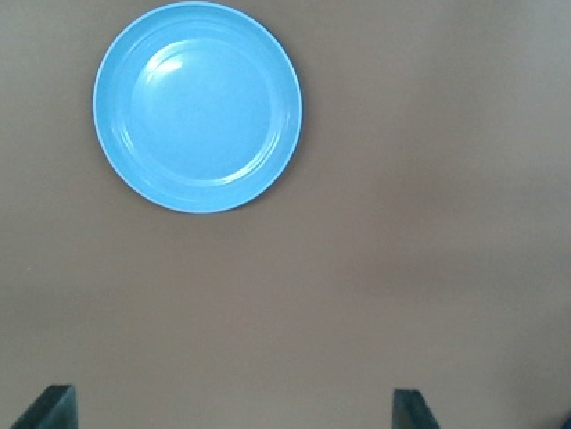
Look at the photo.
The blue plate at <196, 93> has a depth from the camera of 52 cm.
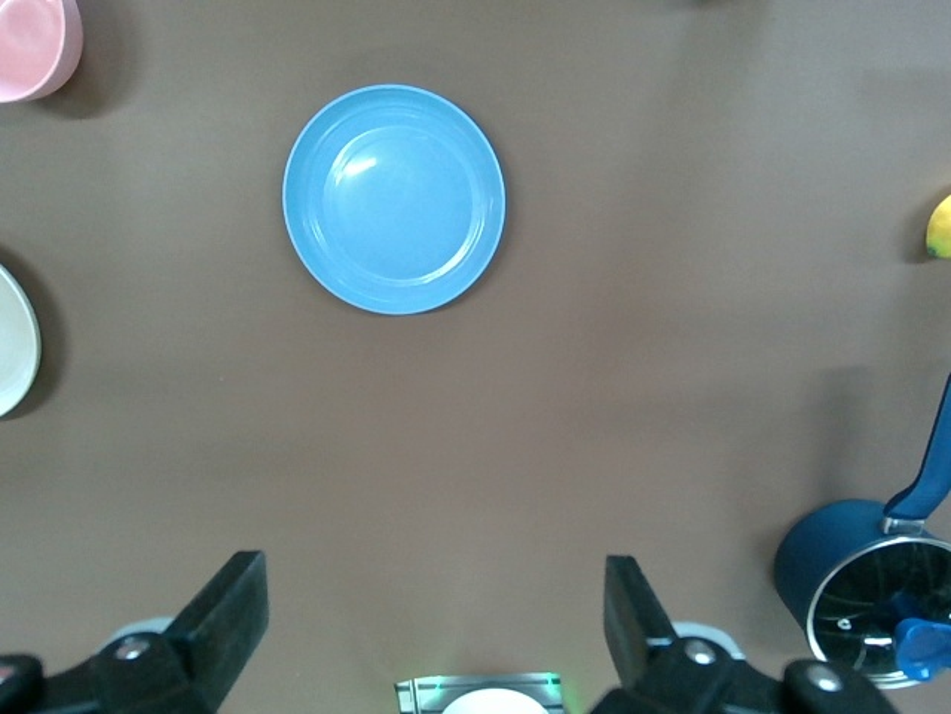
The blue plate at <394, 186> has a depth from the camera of 52 cm.
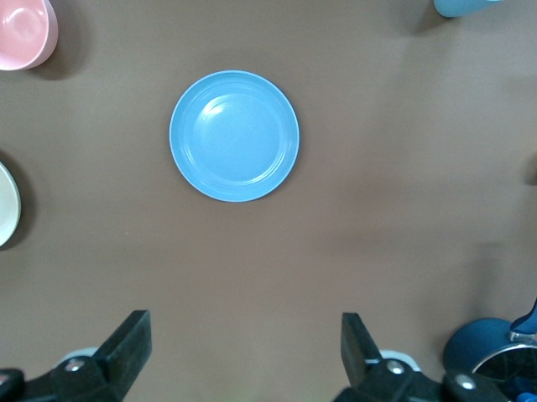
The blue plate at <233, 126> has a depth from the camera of 51 cm.
